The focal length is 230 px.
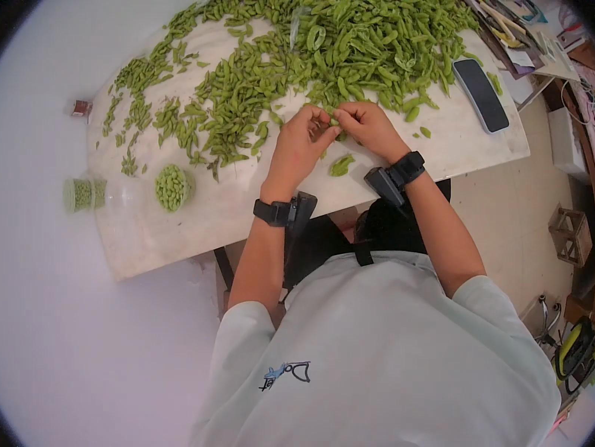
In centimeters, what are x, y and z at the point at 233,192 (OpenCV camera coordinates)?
(-12.3, -6.1, 42.5)

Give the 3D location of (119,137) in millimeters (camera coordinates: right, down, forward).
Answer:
(-524, -258, 487)

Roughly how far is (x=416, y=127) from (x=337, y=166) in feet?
0.529

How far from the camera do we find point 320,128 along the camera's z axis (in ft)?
1.135

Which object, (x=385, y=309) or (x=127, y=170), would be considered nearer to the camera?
(x=385, y=309)

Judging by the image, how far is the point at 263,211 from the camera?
12.82 inches

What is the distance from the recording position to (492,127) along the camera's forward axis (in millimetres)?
287

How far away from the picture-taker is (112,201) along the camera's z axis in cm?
51.1

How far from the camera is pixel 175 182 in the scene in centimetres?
39.2

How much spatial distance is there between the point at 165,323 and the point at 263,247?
0.647 metres

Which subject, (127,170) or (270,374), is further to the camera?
(127,170)

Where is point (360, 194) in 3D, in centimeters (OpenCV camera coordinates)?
(10.5, -5.0, 37.5)

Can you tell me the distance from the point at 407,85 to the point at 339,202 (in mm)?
250

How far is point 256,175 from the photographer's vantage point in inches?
16.14

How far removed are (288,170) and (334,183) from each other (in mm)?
103

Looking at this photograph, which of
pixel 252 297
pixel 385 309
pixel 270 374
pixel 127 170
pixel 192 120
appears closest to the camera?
pixel 270 374

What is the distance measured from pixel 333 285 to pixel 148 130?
1.836 feet

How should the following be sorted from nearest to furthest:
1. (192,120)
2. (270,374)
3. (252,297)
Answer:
(270,374) → (252,297) → (192,120)

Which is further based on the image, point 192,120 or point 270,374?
point 192,120

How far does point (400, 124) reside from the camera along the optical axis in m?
0.344

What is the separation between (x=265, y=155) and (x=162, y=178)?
8.48 inches

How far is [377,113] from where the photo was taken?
287 millimetres

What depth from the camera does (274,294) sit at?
35.2cm
